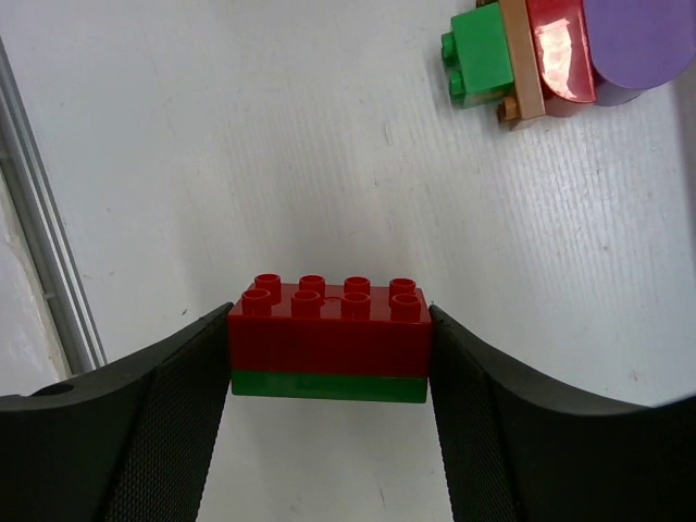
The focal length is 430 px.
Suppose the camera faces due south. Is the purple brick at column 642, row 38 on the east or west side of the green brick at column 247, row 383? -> west
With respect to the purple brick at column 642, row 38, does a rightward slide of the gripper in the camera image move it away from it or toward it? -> toward it
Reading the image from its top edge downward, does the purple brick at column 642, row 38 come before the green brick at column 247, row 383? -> yes
